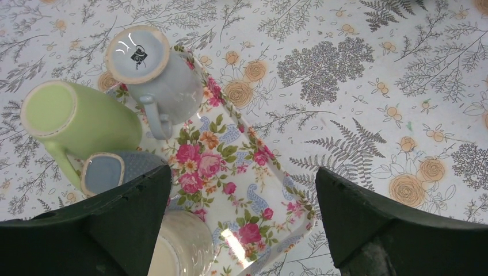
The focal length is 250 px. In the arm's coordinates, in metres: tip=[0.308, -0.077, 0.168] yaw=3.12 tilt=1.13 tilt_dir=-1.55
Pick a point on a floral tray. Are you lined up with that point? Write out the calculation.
Floral tray: pixel (230, 167)
Going straight down, the gripper lands at: (253, 189)
Error right in the image ≈ -0.029 m
Error up in the image ≈ 0.027 m
Image right, in the arm's axes = (cos(yaw), sin(yaw)) = (cos(3.12), sin(3.12)) = (-1.000, 0.022)
Image up, in the arm's axes = (-sin(yaw), cos(yaw)) = (-0.022, -1.000)
Move = error right · image right + error up · image up = -0.029 · (-1.000, 0.022) + 0.027 · (-0.022, -1.000) = (0.028, -0.028) m
Target = tip + move = (0.308, -0.077) + (0.028, -0.028) = (0.336, -0.105) m
Distance to move = √(0.028² + (-0.028)²) = 0.040 m
Lined up (within 0.02 m)? 0.040 ≥ 0.02, so no
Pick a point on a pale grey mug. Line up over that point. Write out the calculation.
Pale grey mug: pixel (151, 69)
Going straight down, the gripper lands at: (253, 189)
Error right in the image ≈ -0.097 m
Error up in the image ≈ 0.111 m
Image right, in the arm's axes = (cos(yaw), sin(yaw)) = (cos(3.12), sin(3.12)) = (-1.000, 0.022)
Image up, in the arm's axes = (-sin(yaw), cos(yaw)) = (-0.022, -1.000)
Move = error right · image right + error up · image up = -0.097 · (-1.000, 0.022) + 0.111 · (-0.022, -1.000) = (0.095, -0.113) m
Target = tip + move = (0.308, -0.077) + (0.095, -0.113) = (0.403, -0.190) m
Distance to move = √(0.095² + (-0.113)²) = 0.148 m
Lined up to begin with (within 0.02 m)? 0.148 ≥ 0.02, so no
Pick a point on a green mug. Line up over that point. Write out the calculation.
Green mug: pixel (75, 118)
Going straight down, the gripper lands at: (253, 189)
Error right in the image ≈ -0.161 m
Error up in the image ≈ 0.058 m
Image right, in the arm's axes = (cos(yaw), sin(yaw)) = (cos(3.12), sin(3.12)) = (-1.000, 0.022)
Image up, in the arm's axes = (-sin(yaw), cos(yaw)) = (-0.022, -1.000)
Move = error right · image right + error up · image up = -0.161 · (-1.000, 0.022) + 0.058 · (-0.022, -1.000) = (0.160, -0.062) m
Target = tip + move = (0.308, -0.077) + (0.160, -0.062) = (0.468, -0.139) m
Distance to move = √(0.160² + (-0.062)²) = 0.172 m
Lined up to begin with (within 0.02 m)? 0.172 ≥ 0.02, so no
